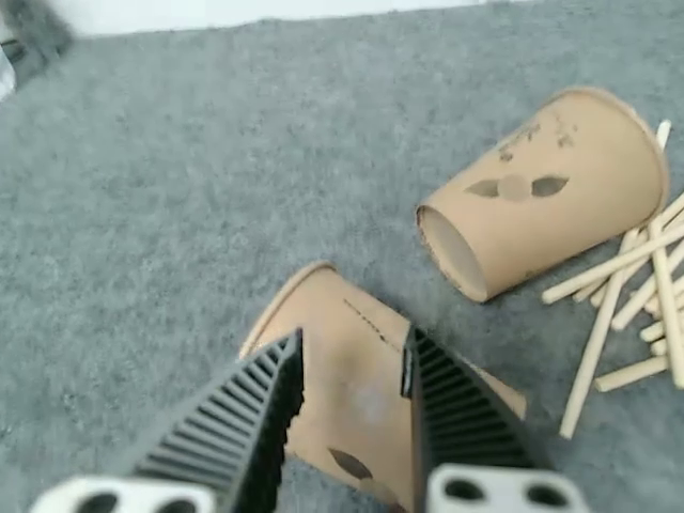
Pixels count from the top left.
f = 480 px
[request] Along the viewing direction, how far away is the paper cup at (358, 390)? Tell me briefly.
[reply] About 14.5 centimeters.
[request] Is the surface at (498, 205) further away from the camera than the surface at (269, 285)? (yes/no)
[reply] No.
[request] Less than 9 centimeters between the lens and the surface at (393, 298)? (yes/no)
[reply] No.
[request] Is the surface at (152, 390) more in the foreground than the surface at (158, 255)? (yes/no)
[reply] Yes.
